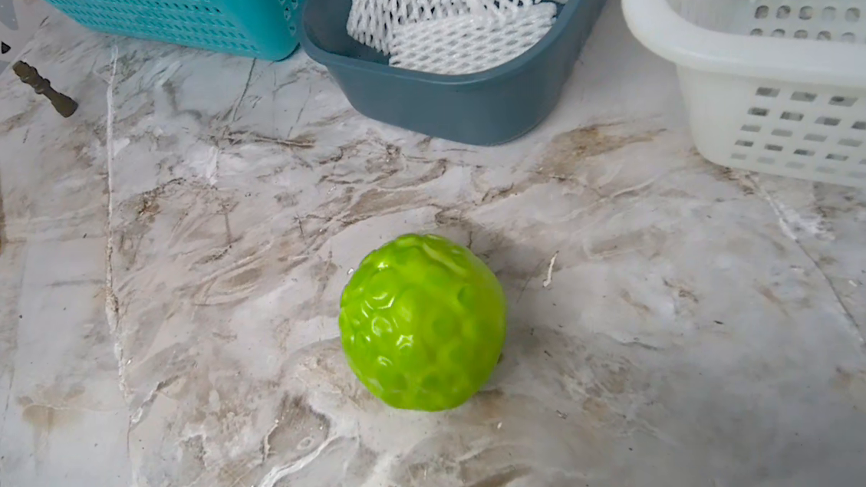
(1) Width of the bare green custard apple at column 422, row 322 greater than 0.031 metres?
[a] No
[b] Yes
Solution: [b] Yes
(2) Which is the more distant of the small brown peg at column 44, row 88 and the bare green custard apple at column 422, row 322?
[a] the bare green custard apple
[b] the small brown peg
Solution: [b] the small brown peg
